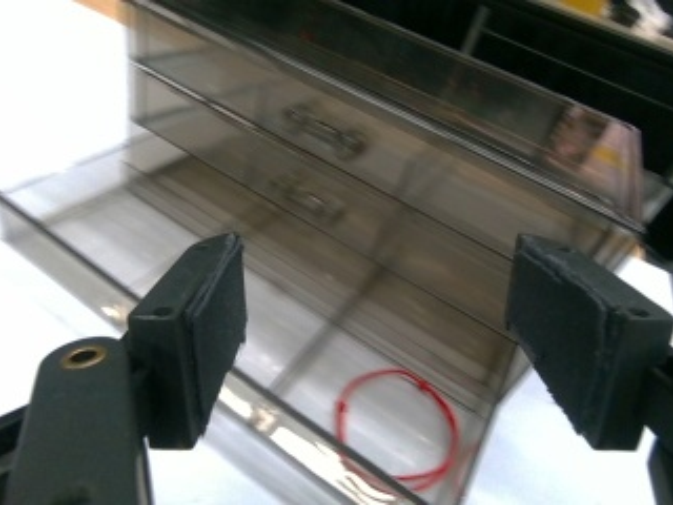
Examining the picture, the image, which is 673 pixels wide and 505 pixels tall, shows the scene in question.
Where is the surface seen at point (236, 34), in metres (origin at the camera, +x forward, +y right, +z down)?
(0.191, -0.042, -0.091)

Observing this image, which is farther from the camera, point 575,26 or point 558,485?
point 575,26

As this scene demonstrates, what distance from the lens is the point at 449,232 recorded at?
181 millimetres

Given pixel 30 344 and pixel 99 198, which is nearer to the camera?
pixel 30 344

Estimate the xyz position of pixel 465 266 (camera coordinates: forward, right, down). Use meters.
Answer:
(0.184, 0.052, 0.006)

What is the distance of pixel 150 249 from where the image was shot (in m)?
0.230

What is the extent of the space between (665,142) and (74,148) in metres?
1.613

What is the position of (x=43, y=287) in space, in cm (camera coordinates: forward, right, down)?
(19.8, -12.7, 1.5)

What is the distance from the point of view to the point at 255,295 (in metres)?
0.224

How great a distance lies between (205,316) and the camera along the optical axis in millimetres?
75

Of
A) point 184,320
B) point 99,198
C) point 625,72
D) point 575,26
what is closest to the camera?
point 184,320

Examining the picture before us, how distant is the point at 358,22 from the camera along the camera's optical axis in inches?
11.10

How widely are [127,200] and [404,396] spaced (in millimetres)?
180

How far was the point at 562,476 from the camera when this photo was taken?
19.0cm

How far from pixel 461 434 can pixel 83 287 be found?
0.566 feet

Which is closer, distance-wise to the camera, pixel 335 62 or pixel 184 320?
pixel 184 320

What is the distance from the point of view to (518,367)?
0.620 feet

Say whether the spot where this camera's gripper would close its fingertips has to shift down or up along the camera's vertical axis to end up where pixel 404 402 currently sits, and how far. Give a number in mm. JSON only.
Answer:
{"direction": "down", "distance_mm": 59}

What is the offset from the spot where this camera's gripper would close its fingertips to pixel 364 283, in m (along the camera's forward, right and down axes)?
(0.118, 0.005, 0.009)

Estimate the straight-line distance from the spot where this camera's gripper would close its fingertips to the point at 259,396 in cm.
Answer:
6.8

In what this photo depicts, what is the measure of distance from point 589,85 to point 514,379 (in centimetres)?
150.7

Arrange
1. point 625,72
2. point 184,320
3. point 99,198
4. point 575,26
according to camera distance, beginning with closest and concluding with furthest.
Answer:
point 184,320, point 99,198, point 575,26, point 625,72

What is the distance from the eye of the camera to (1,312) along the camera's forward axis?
0.604 feet

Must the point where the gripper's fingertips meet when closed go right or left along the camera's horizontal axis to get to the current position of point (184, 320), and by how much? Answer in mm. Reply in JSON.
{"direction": "left", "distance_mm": 33}

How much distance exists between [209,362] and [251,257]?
0.165m

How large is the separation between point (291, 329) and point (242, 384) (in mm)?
60

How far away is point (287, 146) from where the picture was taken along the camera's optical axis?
0.199 meters
